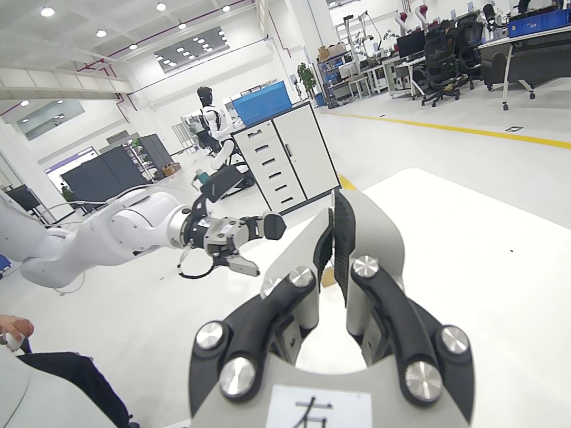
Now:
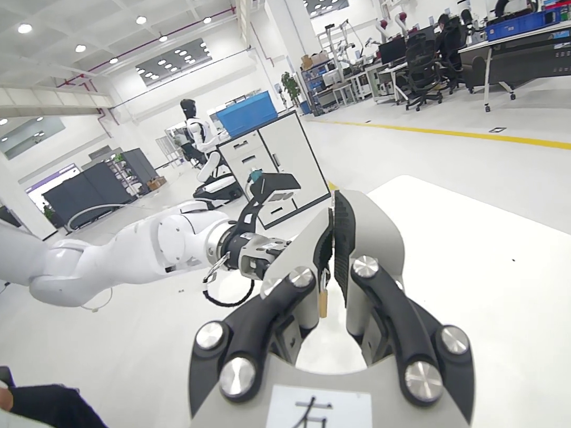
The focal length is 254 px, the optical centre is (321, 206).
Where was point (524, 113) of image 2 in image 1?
[543, 113]
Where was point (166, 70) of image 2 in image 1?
[184, 57]
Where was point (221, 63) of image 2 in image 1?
[238, 52]
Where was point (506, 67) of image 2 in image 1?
[526, 65]
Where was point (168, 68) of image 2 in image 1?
[186, 56]
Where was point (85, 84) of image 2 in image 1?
[104, 69]
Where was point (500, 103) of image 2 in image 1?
[519, 102]
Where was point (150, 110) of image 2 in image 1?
[167, 97]
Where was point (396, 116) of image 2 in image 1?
[411, 111]
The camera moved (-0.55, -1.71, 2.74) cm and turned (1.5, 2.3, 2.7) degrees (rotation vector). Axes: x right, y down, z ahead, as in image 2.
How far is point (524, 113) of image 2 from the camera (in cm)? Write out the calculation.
In image 1: (543, 113)
Lens distortion: too large to triangulate
Estimated depth ≈ 245.5 cm
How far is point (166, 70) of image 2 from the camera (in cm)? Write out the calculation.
In image 1: (184, 57)
Lens distortion: too large to triangulate
Estimated depth ≈ 627.7 cm
